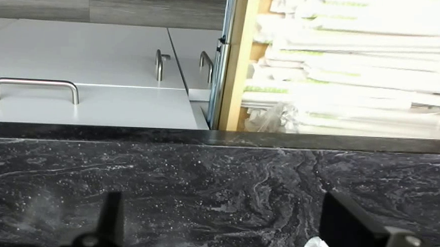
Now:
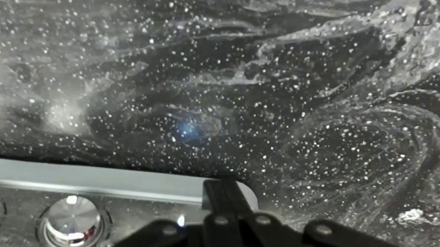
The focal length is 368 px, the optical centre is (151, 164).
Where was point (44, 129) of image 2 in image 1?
out of view
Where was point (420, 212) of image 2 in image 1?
out of view
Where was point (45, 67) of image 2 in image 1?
hidden
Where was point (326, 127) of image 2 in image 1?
out of view
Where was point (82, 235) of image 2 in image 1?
out of view
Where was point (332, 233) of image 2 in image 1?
on the gripper
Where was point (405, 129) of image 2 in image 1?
out of view
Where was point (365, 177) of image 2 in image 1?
out of view
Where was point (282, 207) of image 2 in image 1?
out of view
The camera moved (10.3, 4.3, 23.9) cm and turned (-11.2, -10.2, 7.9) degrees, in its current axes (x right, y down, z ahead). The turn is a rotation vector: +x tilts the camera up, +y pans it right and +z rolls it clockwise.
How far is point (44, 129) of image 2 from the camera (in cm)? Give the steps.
Match in image 1: out of view, so can't triangulate
Depth by eye ≈ 22.1 cm
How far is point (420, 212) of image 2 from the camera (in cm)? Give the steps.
Match in image 1: out of view, so can't triangulate
Depth by eye ≈ 25.5 cm
